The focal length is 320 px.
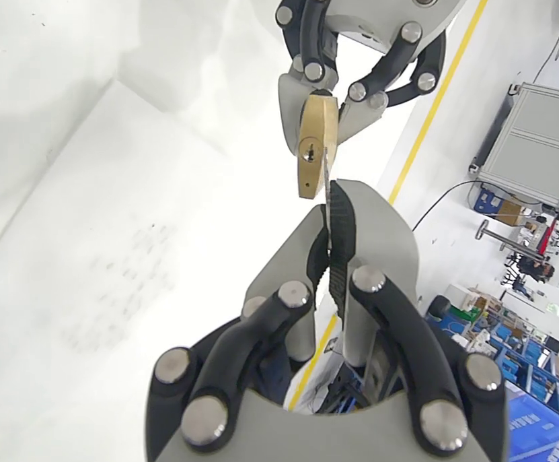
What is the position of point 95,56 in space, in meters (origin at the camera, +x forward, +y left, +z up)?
(0.231, 0.133, 0.126)

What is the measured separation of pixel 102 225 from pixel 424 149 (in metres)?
2.265

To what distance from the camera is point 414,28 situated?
121mm

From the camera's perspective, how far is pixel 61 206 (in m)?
0.266

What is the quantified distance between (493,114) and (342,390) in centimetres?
278.3

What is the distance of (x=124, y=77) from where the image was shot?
0.248 meters

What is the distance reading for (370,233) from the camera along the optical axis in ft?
0.328

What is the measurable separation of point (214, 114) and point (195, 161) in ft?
0.161

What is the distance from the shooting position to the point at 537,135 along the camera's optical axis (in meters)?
2.522

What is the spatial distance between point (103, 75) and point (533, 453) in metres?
2.464

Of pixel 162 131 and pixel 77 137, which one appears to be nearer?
pixel 77 137

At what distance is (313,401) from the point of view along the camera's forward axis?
2.762 metres

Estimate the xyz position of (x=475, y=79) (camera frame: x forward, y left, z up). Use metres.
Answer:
(2.154, -1.482, 1.137)

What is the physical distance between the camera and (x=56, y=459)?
0.381 metres

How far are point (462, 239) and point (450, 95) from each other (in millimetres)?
2329

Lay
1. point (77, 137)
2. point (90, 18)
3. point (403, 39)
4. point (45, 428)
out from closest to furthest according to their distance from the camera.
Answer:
point (403, 39), point (90, 18), point (77, 137), point (45, 428)

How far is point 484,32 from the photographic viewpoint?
194.3 centimetres

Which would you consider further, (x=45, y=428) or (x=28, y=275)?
(x=45, y=428)

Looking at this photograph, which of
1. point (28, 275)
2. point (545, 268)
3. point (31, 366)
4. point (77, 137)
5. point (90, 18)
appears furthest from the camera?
point (545, 268)

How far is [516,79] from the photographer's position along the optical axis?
8.913 feet

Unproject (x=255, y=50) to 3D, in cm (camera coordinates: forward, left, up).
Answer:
(29.8, 2.2, 17.4)

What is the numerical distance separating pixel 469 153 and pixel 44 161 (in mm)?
3197

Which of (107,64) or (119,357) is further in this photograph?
(119,357)
